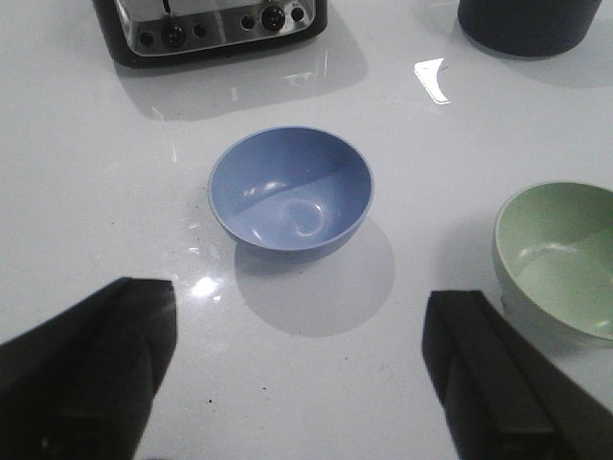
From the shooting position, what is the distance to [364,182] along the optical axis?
38.7cm

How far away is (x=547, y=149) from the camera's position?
47.5 centimetres

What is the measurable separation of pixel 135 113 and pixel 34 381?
0.488 metres

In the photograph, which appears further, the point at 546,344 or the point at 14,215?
the point at 14,215

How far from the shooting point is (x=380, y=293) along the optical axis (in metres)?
0.377

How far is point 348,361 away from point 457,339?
26.9 centimetres

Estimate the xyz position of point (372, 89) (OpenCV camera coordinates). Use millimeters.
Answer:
(74, -136, 538)

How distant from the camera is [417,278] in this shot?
384mm

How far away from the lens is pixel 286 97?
53.2 centimetres

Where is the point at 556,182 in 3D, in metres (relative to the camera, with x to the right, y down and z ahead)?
(0.193, -0.020, 0.366)

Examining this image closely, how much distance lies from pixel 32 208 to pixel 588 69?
0.616 meters

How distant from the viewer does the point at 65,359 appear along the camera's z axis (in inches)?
3.07

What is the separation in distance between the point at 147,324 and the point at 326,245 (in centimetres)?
25.4

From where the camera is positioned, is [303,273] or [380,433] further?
[303,273]

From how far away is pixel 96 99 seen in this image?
533mm

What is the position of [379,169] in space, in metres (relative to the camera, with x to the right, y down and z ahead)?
(0.071, -0.039, 0.462)

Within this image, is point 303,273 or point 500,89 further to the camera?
point 500,89

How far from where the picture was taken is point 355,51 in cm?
58.6

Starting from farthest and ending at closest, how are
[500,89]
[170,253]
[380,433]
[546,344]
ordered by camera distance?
[500,89] > [170,253] > [546,344] > [380,433]

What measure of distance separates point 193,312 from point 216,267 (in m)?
0.043

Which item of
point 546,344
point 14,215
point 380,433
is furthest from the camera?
point 14,215

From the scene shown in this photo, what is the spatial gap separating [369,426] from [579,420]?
0.272 metres

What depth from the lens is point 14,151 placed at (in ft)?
1.580
